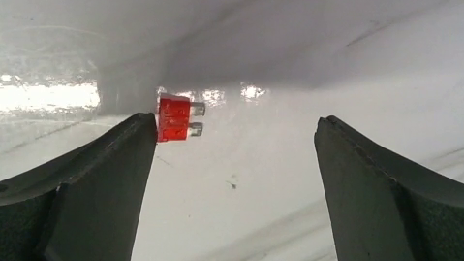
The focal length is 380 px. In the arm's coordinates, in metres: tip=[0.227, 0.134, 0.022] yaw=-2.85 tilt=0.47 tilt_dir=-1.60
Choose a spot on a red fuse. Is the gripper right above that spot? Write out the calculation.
Red fuse: at (176, 109)
Going straight down, the gripper lands at: (224, 104)
Offset right in the image ≈ -0.021 m
Offset up in the image ≈ 0.001 m
Image right, in the arm's axes = (cos(yaw), sin(yaw)) = (cos(-2.85), sin(-2.85)) = (-0.958, -0.287)
Image up, in the arm's axes = (-sin(yaw), cos(yaw)) = (0.287, -0.958)
Move = offset right × image right + offset up × image up = -0.021 × (-0.958, -0.287) + 0.001 × (0.287, -0.958) = (0.020, 0.005) m
Target = tip + move = (0.227, 0.134) + (0.020, 0.005) = (0.247, 0.139) m
Length of the move = √(0.020² + 0.005²) = 0.021 m
Lined up (within 0.02 m)? 0.021 ≥ 0.02, so no
